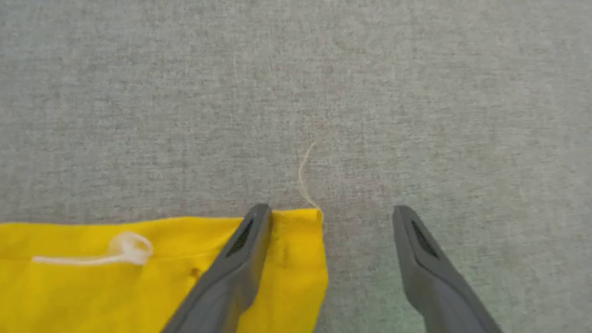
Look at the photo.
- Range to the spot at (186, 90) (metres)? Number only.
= 0.114
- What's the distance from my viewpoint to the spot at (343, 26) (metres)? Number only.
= 0.125
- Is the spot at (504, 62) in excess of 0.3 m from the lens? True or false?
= False.
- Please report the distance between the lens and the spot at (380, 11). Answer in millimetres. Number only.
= 128
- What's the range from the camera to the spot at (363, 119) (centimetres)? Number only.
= 11.5
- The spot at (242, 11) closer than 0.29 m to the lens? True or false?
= True.
